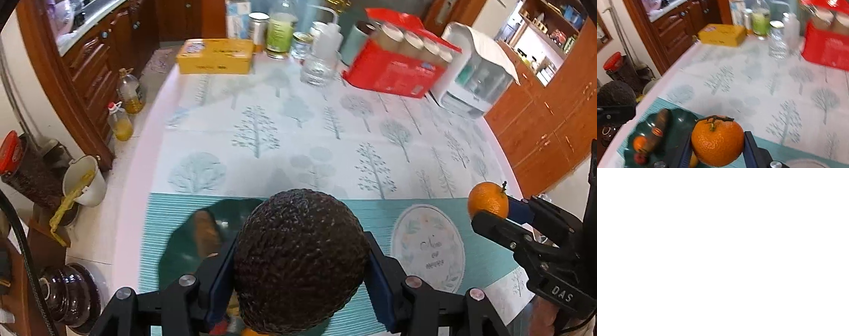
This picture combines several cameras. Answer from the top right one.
[request] need width of the mandarin at column 717, row 140
Report lengths in centimetres.
[reply] 3.8 cm
[request] What distance is the mandarin at column 717, row 140 from the camera at in centimetres?
[reply] 9.9 cm
[request] What is the true 3D distance from the brown long fruit at column 659, row 131 to the small orange fruit at column 639, row 143 in centimetres?
[reply] 6.4 cm
